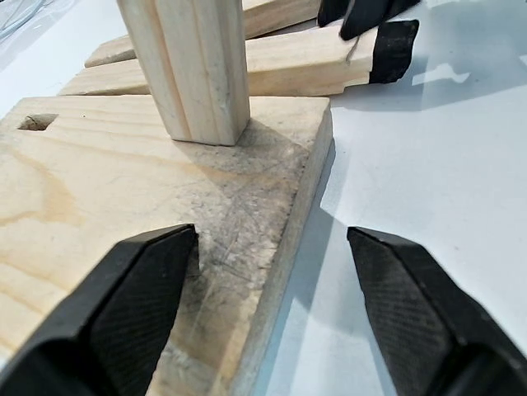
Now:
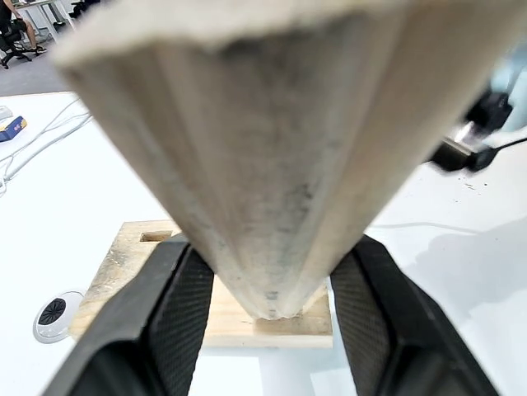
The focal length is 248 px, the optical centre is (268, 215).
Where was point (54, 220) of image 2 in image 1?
out of view
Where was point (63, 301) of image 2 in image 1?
out of view
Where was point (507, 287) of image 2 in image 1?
out of view
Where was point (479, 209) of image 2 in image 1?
out of view
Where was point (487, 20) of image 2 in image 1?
out of view
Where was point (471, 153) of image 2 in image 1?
out of view
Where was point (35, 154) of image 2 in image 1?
out of view
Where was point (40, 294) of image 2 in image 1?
out of view
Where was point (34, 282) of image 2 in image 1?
out of view
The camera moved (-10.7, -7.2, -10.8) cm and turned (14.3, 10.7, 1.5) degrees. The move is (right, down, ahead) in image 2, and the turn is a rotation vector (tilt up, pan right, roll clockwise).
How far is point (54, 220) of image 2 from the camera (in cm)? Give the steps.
In image 1: out of view, so can't triangulate
Depth: about 33.2 cm
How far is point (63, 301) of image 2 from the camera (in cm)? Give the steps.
In image 1: out of view, so can't triangulate
Depth: about 25.1 cm
